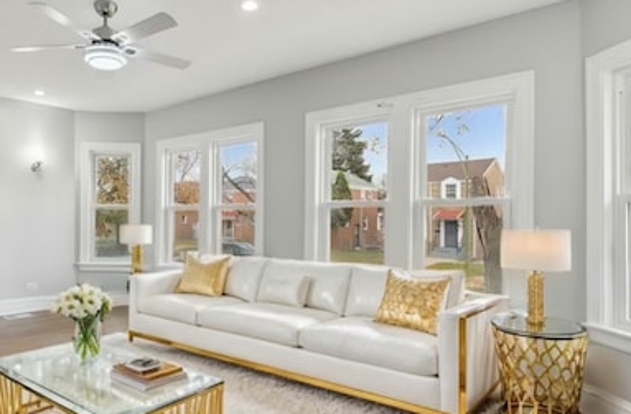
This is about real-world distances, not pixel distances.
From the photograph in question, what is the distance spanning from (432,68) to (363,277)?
1837mm

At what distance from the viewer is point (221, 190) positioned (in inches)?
227

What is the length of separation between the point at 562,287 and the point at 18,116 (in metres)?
6.02

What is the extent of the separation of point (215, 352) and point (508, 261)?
2.26 m

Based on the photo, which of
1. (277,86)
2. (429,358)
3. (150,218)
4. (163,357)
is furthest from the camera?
(150,218)

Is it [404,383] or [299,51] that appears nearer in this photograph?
[404,383]

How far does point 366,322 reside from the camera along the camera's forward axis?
3.57 metres

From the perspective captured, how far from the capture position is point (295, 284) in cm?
417

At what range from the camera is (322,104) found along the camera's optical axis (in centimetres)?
487

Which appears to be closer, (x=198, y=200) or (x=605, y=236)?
(x=605, y=236)

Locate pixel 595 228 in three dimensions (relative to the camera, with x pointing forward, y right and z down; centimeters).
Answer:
(340, 174, 14)

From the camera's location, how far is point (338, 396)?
3.36 metres

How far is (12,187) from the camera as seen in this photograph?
17.9 feet

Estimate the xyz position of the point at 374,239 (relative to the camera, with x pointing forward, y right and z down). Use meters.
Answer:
(4.62, 0.52, 0.31)

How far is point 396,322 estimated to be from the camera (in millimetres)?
3447

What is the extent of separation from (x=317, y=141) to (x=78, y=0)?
2567 mm

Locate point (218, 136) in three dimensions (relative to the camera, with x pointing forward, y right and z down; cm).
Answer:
(566, -120, -86)

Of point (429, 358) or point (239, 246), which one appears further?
point (239, 246)

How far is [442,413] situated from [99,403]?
1.93 metres

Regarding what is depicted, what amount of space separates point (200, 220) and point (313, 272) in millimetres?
2256

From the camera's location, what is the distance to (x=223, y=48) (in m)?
4.21

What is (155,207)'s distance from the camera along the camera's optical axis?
6287 millimetres

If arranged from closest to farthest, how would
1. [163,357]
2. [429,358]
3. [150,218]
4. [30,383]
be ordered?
[30,383] → [429,358] → [163,357] → [150,218]
